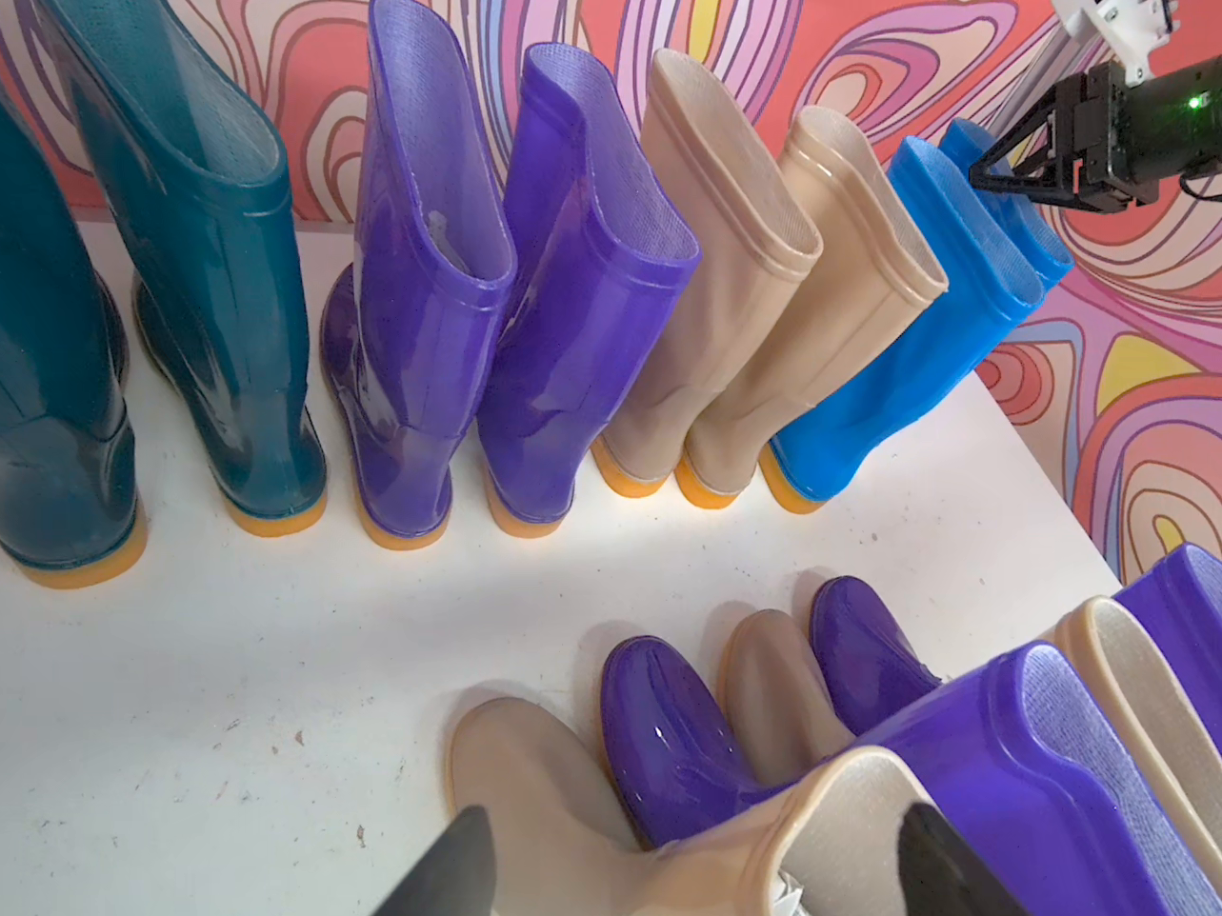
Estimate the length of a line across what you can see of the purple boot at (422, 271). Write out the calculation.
Actual span ≈ 28.3 cm
Edges: (382, 545), (456, 40)
Apparent span = √((456 - 382)² + (545 - 40)²) = 510 px
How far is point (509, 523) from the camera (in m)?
0.470
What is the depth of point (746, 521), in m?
0.577
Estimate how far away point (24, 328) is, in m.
0.233
